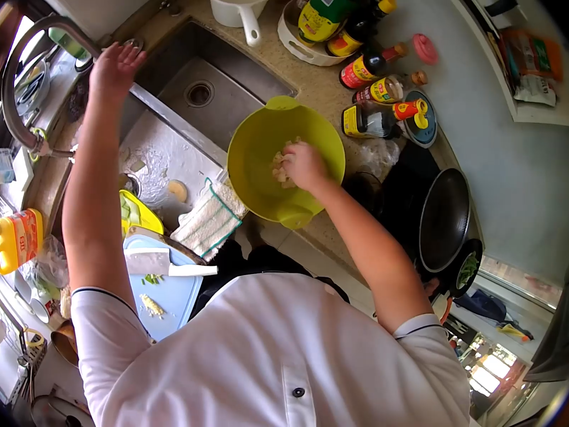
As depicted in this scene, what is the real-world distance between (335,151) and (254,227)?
0.916 meters

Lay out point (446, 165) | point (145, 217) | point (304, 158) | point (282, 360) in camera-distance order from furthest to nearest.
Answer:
1. point (446, 165)
2. point (145, 217)
3. point (304, 158)
4. point (282, 360)

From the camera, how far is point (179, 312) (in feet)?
1.629

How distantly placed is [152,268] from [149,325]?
19.9 cm

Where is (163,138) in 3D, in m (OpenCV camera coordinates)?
(-0.399, -0.248, 0.613)

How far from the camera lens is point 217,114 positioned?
25.44 inches

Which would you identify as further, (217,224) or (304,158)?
(217,224)

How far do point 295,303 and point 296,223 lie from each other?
180 mm

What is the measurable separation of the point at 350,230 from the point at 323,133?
20.8cm

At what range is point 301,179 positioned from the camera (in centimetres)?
42.0

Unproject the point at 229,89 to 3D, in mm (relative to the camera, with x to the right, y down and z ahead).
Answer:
(-186, -423, 645)

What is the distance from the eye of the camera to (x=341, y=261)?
1.962 ft

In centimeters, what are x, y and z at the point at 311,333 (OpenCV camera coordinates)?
(3.5, 15.1, 24.6)

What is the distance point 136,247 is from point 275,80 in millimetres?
559

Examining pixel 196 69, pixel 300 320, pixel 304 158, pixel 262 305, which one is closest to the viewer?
pixel 300 320

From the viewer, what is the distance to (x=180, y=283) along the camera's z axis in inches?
19.05

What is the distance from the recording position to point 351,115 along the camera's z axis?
468mm

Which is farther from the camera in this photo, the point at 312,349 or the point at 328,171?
the point at 328,171

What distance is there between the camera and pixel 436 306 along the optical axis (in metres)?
0.747

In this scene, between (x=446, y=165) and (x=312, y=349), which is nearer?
(x=312, y=349)

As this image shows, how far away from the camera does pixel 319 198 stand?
1.314 ft

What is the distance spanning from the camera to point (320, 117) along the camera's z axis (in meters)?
0.421

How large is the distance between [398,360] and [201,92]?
2.953 ft
